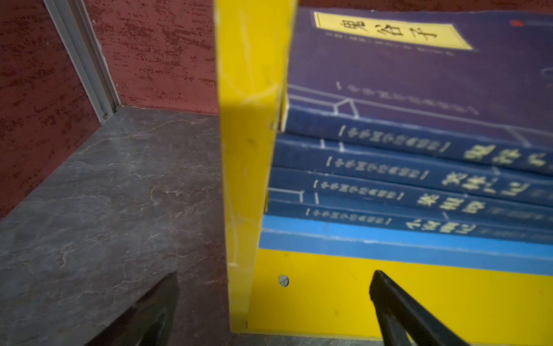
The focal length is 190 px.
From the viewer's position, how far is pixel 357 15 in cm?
12.8

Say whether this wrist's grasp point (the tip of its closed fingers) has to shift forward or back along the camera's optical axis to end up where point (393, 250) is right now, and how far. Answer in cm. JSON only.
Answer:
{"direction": "back", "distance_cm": 2.1}

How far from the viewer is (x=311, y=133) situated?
0.06 m

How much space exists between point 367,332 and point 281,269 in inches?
3.35

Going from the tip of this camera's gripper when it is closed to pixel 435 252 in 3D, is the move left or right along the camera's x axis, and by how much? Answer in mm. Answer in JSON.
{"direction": "right", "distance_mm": 62}

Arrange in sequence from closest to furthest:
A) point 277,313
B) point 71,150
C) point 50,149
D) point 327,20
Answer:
point 327,20, point 277,313, point 50,149, point 71,150

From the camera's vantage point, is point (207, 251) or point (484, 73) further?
point (207, 251)

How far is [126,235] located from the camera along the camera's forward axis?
0.20m

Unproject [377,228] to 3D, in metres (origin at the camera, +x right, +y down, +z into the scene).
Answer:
(0.039, 0.020, 0.073)

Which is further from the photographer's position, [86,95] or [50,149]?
[86,95]

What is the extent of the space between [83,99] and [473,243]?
54.3 cm

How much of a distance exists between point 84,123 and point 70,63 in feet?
0.31

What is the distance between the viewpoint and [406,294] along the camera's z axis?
7.6 centimetres

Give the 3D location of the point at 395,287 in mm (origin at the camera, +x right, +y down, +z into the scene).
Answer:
(50, 44, 80)

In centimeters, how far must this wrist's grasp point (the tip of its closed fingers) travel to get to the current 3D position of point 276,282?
9.7

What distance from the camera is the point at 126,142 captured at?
1.021 ft

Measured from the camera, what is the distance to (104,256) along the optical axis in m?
0.19

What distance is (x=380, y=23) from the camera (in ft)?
0.40

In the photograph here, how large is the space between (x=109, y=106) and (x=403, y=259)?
1.712ft

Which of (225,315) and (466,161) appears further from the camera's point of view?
(225,315)

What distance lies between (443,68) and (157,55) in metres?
0.44

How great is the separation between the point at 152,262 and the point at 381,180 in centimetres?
21.4

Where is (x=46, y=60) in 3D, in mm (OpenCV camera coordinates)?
(-351, -160, 299)

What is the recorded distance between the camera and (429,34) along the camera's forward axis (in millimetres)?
117

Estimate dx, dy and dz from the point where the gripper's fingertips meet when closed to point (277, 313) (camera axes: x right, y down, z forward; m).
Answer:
(0.004, 0.061, 0.070)

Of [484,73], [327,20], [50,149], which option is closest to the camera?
[484,73]

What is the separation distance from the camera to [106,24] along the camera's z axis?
0.34 meters
